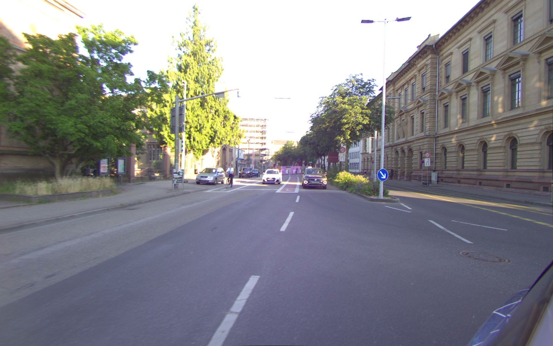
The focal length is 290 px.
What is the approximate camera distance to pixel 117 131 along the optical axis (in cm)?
1349

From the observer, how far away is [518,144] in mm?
22468

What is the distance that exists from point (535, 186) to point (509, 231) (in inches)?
701

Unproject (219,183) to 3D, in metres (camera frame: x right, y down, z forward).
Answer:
(-4.89, 1.20, 26.13)

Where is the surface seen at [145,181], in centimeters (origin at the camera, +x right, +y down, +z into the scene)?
(-1019, 93, 2293)

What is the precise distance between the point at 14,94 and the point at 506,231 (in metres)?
17.4

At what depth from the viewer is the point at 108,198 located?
12.3 metres

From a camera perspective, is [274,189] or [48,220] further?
[274,189]

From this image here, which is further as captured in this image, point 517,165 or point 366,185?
point 517,165

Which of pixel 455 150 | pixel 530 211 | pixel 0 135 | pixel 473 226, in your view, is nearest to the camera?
pixel 473 226

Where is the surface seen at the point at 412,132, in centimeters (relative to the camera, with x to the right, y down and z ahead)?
(2032, -520, 4150)

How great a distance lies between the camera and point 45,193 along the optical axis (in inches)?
415

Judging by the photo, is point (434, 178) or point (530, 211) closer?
point (530, 211)

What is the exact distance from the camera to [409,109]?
138ft

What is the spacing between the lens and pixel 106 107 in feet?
38.0

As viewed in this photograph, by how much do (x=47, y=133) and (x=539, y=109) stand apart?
29.1 metres

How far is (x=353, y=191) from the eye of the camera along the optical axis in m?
17.9

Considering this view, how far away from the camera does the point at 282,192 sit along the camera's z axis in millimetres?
17152

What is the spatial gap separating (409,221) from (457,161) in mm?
27010

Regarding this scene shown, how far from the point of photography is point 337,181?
23.9m

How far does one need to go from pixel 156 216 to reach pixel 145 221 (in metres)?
0.78

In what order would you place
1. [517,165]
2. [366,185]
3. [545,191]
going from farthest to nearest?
1. [517,165]
2. [545,191]
3. [366,185]

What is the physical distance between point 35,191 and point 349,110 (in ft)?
66.9
